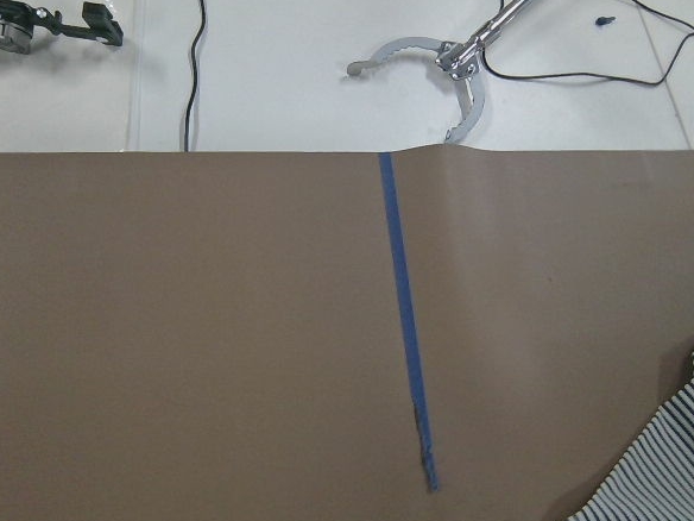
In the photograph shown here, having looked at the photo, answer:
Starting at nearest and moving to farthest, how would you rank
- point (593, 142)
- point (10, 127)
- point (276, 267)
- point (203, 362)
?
point (203, 362) < point (276, 267) < point (10, 127) < point (593, 142)

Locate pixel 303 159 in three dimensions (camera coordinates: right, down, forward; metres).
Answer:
(-0.034, -0.079, 0.435)

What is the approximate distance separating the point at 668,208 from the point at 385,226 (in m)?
0.256

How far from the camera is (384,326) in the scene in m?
0.397

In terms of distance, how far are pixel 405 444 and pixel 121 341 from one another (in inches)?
7.87

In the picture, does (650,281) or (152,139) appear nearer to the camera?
(650,281)

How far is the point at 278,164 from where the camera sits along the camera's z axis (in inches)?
16.94

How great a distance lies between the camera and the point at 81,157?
406 millimetres

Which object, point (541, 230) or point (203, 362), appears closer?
point (203, 362)

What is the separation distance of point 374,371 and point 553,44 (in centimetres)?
50.5

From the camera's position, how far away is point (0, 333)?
1.162 feet

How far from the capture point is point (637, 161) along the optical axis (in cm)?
49.1

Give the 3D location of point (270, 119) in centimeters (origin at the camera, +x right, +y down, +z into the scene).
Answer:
(-7.8, -14.3, 56.5)

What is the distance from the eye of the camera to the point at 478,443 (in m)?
0.378

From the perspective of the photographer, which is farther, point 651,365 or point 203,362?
point 651,365

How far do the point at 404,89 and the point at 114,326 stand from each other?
39.9 cm

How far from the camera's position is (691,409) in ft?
1.349

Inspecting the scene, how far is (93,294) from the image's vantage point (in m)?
0.372

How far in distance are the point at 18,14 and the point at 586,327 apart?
565mm

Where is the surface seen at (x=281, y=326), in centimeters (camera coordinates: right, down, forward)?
(-4.6, 4.6, 38.4)

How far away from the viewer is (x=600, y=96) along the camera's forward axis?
2.161 ft

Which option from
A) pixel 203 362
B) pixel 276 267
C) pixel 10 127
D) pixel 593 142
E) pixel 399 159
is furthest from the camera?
pixel 593 142

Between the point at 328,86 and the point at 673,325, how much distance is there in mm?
399
